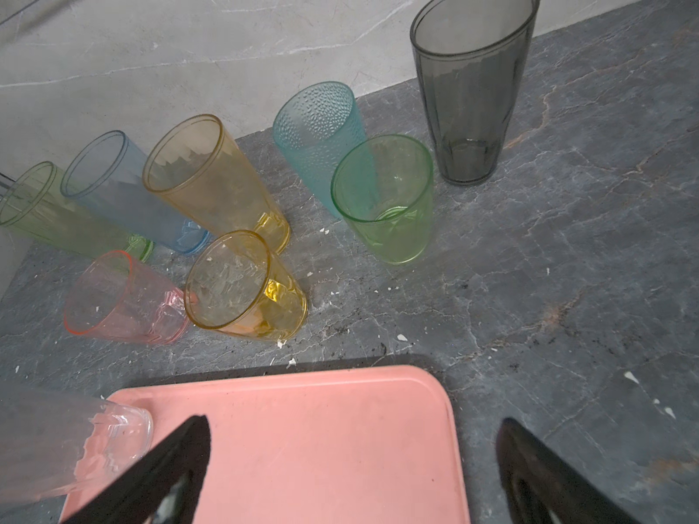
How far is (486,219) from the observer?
28.6 cm

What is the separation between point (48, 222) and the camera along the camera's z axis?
1.091ft

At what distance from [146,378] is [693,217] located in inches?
21.39

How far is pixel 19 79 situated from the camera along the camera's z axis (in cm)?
44.0

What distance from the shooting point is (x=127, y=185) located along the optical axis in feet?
1.006

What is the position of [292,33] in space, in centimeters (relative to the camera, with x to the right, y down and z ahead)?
(-7.5, -28.3, 39.0)

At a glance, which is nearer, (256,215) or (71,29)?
(256,215)

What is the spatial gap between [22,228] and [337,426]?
1.288 feet

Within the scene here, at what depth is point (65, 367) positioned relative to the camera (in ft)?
1.305

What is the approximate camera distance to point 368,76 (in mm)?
434

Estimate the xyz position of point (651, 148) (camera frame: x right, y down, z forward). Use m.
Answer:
(0.272, -0.096, 0.263)

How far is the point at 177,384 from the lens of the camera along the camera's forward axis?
1.017 feet

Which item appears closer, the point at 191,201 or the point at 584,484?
the point at 584,484

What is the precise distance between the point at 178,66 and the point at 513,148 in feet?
1.507

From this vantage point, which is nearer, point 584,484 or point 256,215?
point 584,484

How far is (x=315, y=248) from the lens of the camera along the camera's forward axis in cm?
34.2

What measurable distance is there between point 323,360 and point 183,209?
0.180 metres
